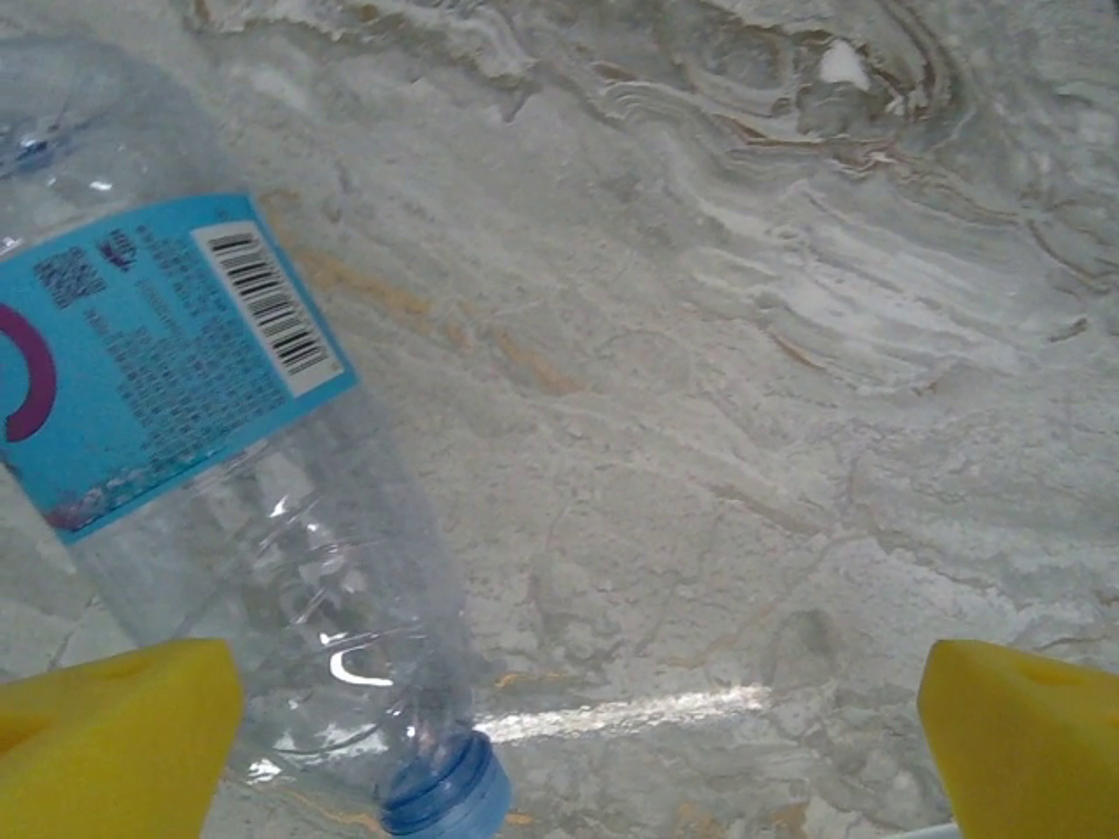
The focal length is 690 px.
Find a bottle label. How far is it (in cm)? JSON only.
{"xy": [165, 341], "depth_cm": 12.5}
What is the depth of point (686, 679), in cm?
23.2
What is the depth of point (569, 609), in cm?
22.1
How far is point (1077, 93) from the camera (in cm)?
29.3
